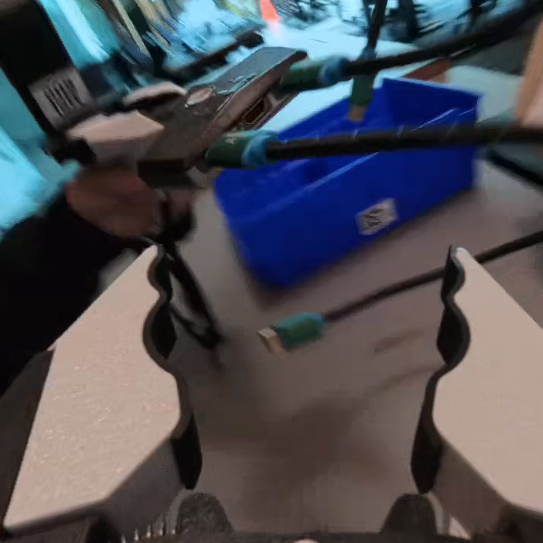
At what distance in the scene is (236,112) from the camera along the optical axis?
18.7 cm

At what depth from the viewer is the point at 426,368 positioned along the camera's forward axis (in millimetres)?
315

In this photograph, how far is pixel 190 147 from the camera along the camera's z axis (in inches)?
6.99

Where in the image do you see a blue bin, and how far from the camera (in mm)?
[347,181], 413 mm

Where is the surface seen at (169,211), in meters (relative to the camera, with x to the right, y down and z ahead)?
(-0.079, -0.049, 0.345)

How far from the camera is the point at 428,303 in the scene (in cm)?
36.5

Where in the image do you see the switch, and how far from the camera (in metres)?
(219, 106), 0.191 metres

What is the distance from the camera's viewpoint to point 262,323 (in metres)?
0.44

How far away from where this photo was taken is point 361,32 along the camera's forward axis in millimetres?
4426

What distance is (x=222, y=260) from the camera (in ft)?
1.90

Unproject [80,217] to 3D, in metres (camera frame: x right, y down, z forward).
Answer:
(-0.154, -0.044, 0.362)

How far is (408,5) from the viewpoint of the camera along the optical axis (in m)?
3.69
